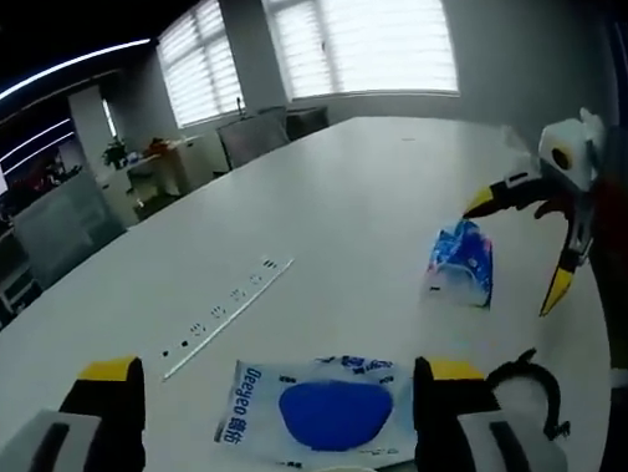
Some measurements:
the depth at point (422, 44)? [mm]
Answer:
1594 millimeters
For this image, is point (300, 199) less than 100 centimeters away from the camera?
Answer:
Yes
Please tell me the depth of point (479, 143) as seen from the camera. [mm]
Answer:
927 millimeters
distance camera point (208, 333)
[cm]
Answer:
33.2 centimeters
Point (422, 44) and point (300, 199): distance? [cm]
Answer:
197.7 centimeters
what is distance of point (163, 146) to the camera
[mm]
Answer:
2786 millimeters
